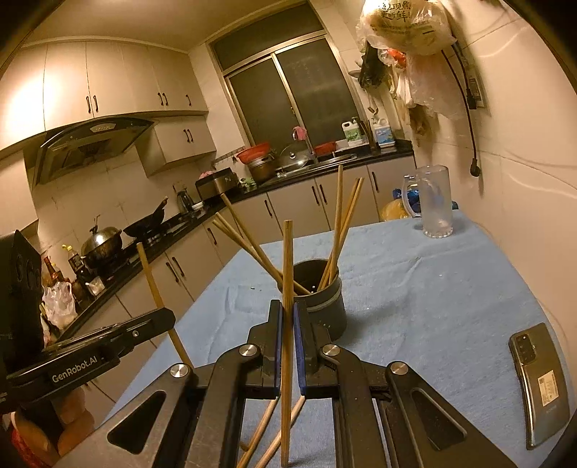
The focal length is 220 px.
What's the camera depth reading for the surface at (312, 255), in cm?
54.0 centimetres

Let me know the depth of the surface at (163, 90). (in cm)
128.8 centimetres

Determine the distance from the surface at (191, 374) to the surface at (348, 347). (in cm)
25.8 centimetres

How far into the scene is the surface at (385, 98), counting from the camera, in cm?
123.3 centimetres

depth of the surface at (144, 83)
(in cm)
108.9 centimetres

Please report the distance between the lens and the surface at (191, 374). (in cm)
6.4 centimetres

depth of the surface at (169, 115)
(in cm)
145.5 centimetres

